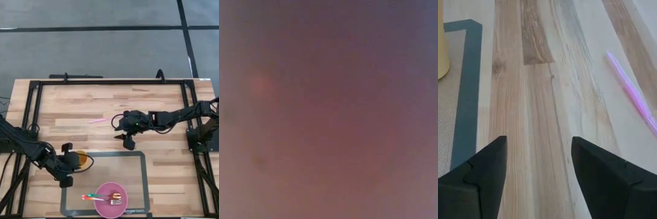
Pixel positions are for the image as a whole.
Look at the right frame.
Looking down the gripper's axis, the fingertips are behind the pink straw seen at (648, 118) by 9.1 centimetres.
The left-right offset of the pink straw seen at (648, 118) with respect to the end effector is 12.0 centimetres right.
